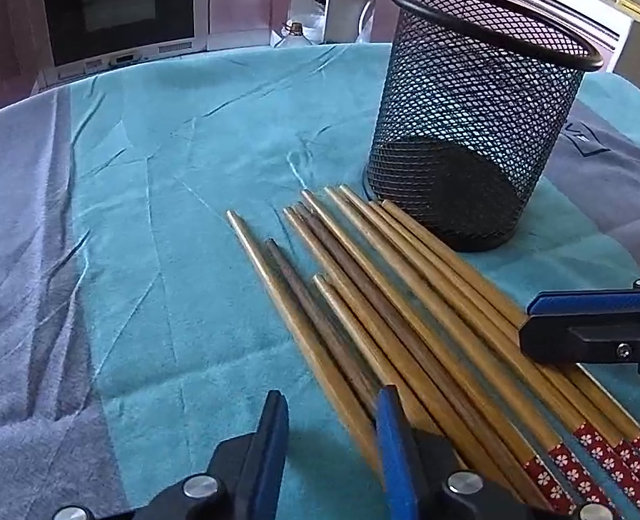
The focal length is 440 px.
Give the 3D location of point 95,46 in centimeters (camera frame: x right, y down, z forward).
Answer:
(-109.7, -106.4, 177.3)

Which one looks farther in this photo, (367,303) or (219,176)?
(219,176)

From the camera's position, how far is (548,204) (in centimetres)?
17.5

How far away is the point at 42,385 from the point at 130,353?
0.027 meters

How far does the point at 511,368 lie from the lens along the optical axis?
111mm

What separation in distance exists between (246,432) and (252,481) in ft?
0.085

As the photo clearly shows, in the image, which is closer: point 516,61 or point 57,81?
point 516,61

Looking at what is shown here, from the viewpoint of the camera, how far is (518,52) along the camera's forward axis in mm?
103

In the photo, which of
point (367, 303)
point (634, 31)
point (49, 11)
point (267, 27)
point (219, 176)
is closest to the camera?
point (367, 303)

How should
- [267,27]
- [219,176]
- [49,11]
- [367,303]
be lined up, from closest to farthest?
[367,303] < [219,176] < [49,11] < [267,27]

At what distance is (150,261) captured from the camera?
0.426 ft

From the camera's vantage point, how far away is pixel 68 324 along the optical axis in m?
0.110

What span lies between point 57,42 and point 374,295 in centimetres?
227.0

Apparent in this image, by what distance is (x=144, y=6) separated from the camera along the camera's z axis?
174.2cm

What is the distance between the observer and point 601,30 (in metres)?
0.557

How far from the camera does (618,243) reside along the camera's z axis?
0.164 metres

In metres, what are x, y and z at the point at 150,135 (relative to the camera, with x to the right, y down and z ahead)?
(-0.074, -0.055, 0.177)

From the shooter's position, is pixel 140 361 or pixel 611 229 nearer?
pixel 140 361

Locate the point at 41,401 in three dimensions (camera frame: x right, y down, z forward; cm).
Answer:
(-7.3, 3.5, 9.3)

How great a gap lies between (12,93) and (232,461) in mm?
2054

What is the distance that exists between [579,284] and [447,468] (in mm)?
108

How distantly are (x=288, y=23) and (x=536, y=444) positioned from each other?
2069 mm

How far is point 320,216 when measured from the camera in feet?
0.493
